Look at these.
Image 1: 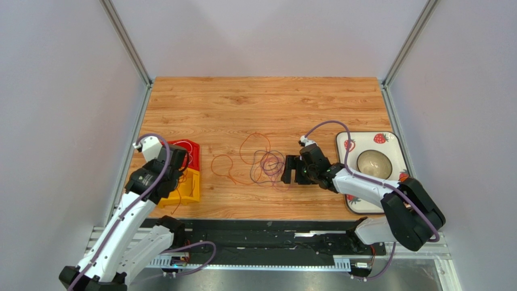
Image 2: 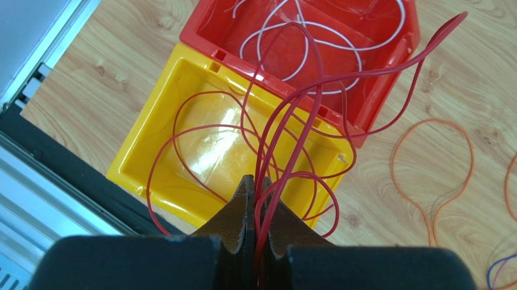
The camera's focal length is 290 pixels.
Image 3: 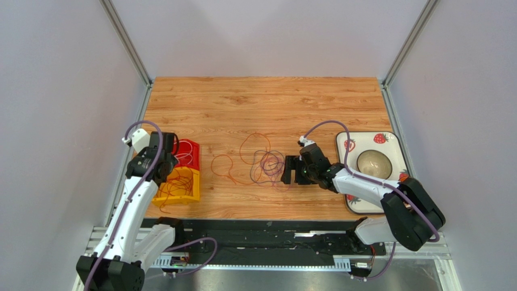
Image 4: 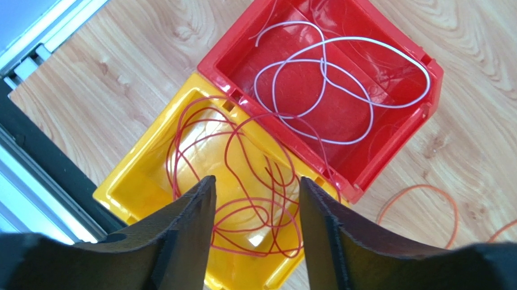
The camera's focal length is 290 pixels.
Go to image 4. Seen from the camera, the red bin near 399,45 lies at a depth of 21.4 centimetres.
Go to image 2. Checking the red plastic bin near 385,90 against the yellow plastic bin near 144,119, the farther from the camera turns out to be the red plastic bin.
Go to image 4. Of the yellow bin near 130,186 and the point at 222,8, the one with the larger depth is the point at 222,8.
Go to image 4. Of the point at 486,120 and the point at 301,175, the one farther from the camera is the point at 486,120.
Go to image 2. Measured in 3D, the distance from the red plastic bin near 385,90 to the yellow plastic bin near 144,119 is 21.3 centimetres.
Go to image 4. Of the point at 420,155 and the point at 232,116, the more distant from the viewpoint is the point at 420,155.
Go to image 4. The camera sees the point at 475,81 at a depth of 30.1 centimetres.
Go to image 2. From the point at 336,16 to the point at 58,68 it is 29.1 centimetres.
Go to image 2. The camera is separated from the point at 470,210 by 30.8 centimetres.
